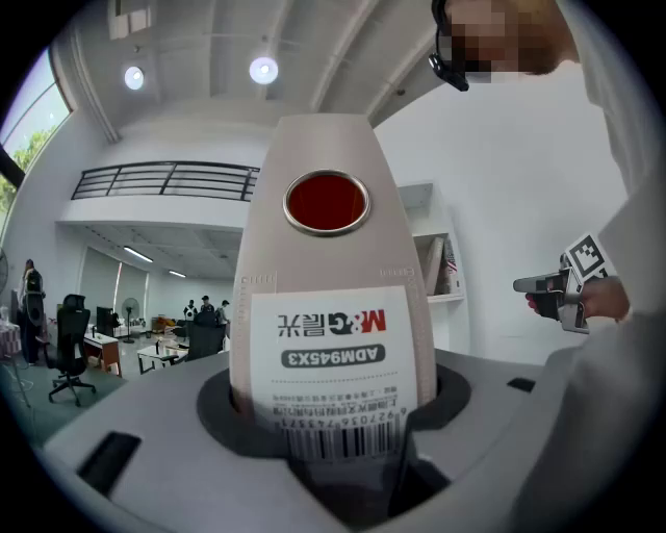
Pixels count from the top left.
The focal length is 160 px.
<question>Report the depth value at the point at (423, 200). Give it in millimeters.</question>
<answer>I'd estimate 878 millimeters.</answer>
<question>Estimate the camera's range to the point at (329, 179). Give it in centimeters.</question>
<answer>Somewhere near 10.0 centimeters.</answer>
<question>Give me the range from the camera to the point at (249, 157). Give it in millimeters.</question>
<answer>2536 millimeters, roughly.</answer>
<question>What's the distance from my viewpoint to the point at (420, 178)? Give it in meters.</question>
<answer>I'd say 1.062 meters.</answer>
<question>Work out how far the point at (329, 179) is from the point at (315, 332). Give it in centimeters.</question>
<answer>They're about 9.5 centimeters apart.</answer>
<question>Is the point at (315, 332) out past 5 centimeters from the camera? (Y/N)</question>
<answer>Y</answer>
